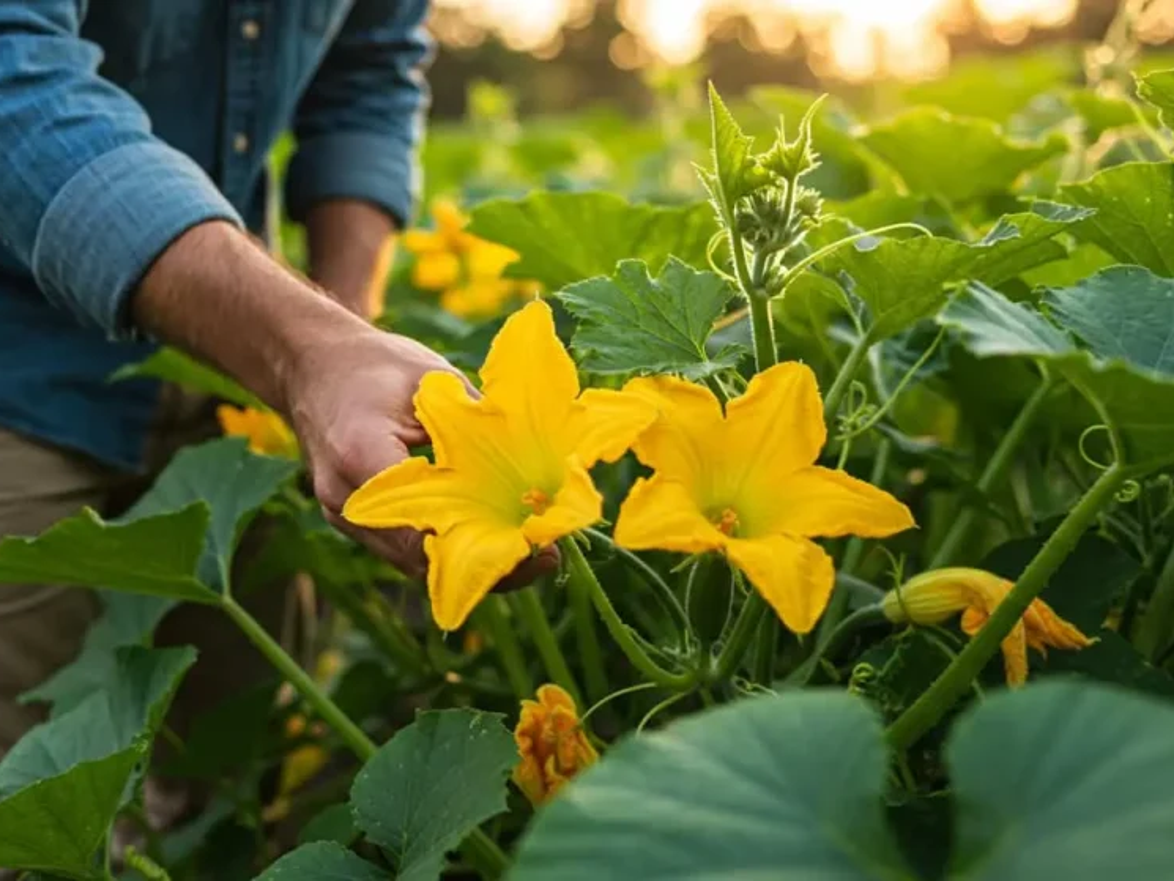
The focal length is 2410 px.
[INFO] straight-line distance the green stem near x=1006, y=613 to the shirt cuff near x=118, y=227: 0.64 meters
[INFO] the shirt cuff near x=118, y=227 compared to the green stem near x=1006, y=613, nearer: the green stem
